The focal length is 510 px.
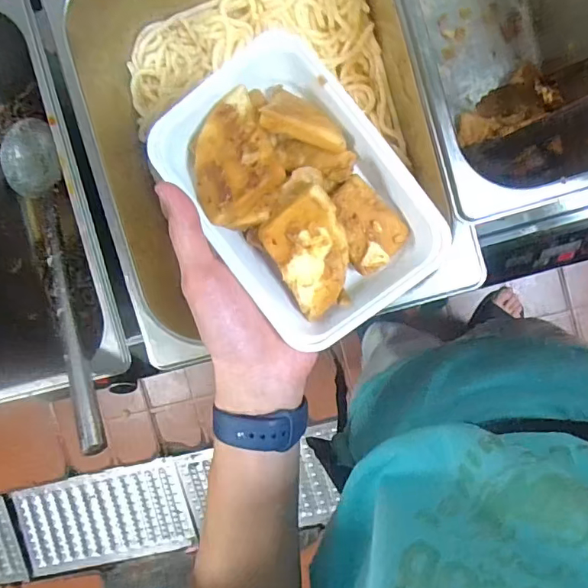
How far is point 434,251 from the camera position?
0.938ft

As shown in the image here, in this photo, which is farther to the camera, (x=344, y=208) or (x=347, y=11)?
(x=347, y=11)

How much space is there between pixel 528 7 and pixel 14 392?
0.56 metres

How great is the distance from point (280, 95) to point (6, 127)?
0.38 m

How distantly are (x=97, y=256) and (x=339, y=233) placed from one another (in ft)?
0.70

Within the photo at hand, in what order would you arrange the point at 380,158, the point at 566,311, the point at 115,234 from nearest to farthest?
the point at 380,158, the point at 115,234, the point at 566,311

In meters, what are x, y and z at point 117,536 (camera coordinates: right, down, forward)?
(-0.574, 0.788, 1.643)

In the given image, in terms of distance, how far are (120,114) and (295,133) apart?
0.750 ft

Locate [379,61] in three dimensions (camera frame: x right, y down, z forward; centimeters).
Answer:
(7.4, -20.0, 43.5)

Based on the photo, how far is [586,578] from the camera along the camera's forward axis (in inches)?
7.69

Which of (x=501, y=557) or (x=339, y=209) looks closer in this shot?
(x=501, y=557)

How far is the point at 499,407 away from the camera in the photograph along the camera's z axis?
13.58 inches

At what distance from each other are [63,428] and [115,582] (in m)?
0.53

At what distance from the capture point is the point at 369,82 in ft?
1.47

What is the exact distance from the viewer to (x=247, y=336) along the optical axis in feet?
0.96

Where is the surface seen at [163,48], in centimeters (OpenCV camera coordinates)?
(-12.0, -22.5, 46.4)

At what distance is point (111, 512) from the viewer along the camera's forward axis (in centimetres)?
164.1

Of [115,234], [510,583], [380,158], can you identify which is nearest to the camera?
[510,583]

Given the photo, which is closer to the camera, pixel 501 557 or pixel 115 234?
pixel 501 557

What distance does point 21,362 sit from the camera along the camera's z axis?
0.51 meters

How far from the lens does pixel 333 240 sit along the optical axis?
0.28 metres

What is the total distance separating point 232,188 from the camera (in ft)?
0.96

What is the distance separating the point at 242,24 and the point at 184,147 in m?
0.22
